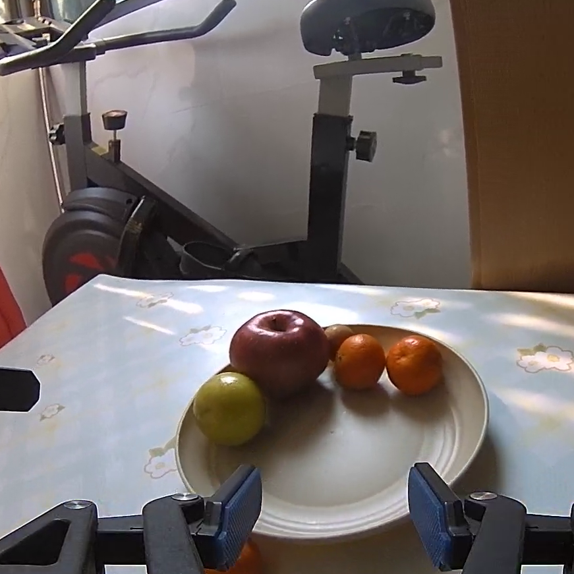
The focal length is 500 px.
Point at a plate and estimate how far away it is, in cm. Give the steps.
Location: (333, 452)
Endpoints: (194, 490), (487, 413)
Size in the image = √((487 - 194)² + (490 - 413)²) = 303 px
True size ≈ 17.8 cm
Distance from the camera = focal length × true size / size in the image = 500 × 17.8 / 303 = 29.4 cm
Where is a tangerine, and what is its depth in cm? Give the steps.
Location: (414, 360)
Endpoints: (398, 341), (430, 389)
Size in the image = √((430 - 398)² + (389 - 341)²) = 58 px
True size ≈ 3.9 cm
Distance from the camera = focal length × true size / size in the image = 500 × 3.9 / 58 = 33.6 cm
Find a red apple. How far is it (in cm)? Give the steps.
Location: (282, 348)
Endpoints: (246, 323), (316, 378)
Size in the image = √((316 - 246)² + (378 - 323)²) = 89 px
True size ≈ 6.1 cm
Distance from the camera = focal length × true size / size in the image = 500 × 6.1 / 89 = 34.3 cm
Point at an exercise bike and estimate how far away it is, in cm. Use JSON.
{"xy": [117, 223], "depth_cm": 96.6}
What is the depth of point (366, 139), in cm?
74.8
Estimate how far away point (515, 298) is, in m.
0.437
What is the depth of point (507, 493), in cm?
26.0
